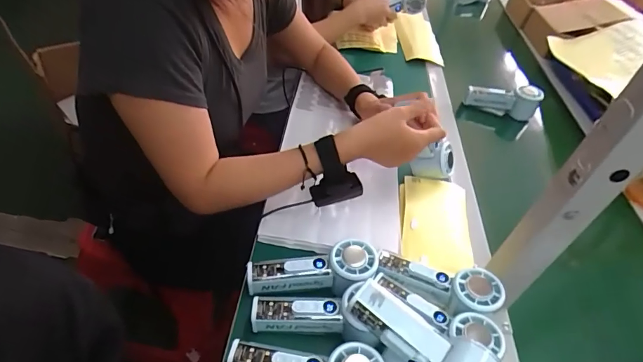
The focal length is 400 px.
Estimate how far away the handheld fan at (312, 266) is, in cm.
47.4
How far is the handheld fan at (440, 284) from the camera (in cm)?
48.3
